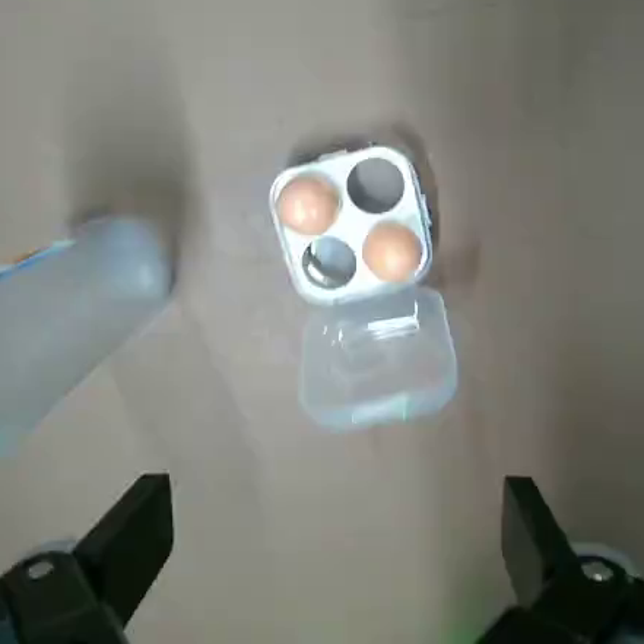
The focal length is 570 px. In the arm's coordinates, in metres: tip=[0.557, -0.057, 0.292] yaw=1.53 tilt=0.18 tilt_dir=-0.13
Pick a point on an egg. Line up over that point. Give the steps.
Egg: pixel (392, 250)
Going straight down, the gripper lands at: (371, 262)
Offset right in the image ~ 0.015 m
Offset up in the image ~ 0.010 m
Image right, in the arm's axes = (cos(yaw), sin(yaw)) = (cos(1.53), sin(1.53)) = (0.041, 0.999)
Image up, in the arm's axes = (-sin(yaw), cos(yaw)) = (-0.999, 0.041)
Move = offset right * image right + offset up * image up = 0.015 * (0.041, 0.999) + 0.010 * (-0.999, 0.041) = (-0.009, 0.015) m
Target = tip + move = (0.557, -0.057) + (-0.009, 0.015) = (0.548, -0.042) m
Distance to move = sqrt((-0.009)**2 + 0.015**2) = 0.017 m
Lined up to begin with (within 0.02 m)? 0.017 < 0.02, so yes
